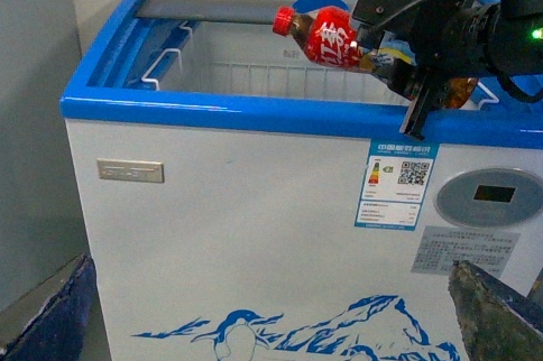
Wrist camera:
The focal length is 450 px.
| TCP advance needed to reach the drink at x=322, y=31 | 0.30 metres |
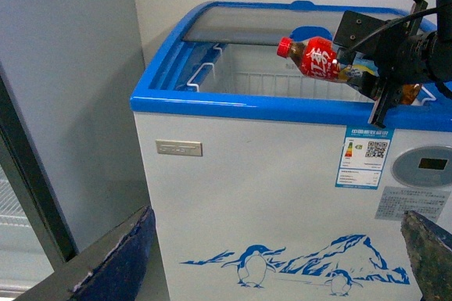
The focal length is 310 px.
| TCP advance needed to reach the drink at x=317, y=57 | 0.30 metres |
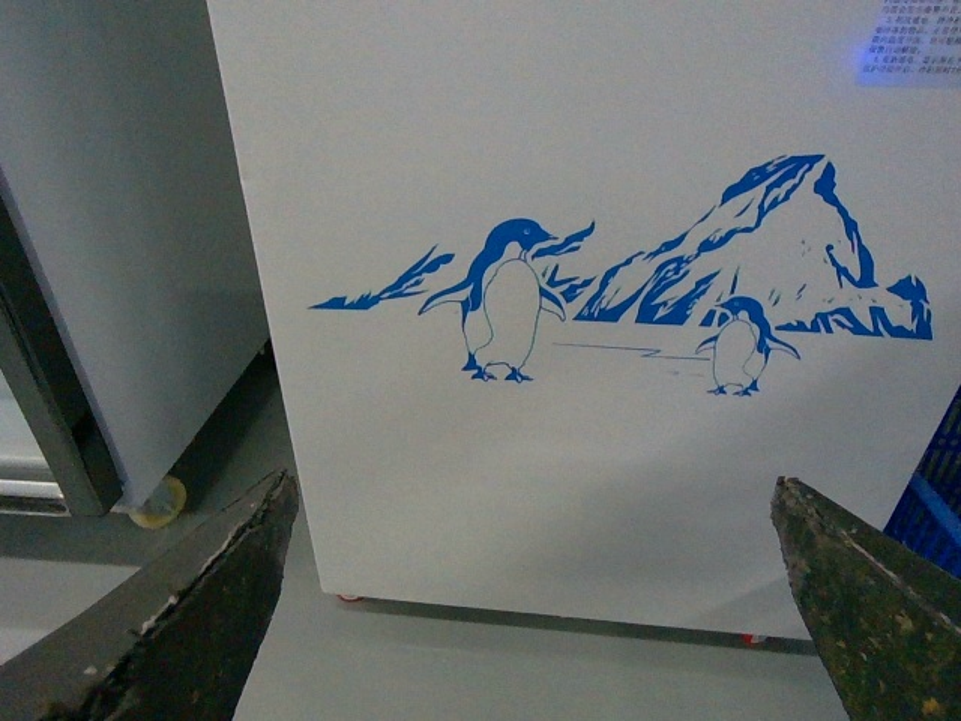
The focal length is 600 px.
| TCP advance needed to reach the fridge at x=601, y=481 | 0.31 metres |
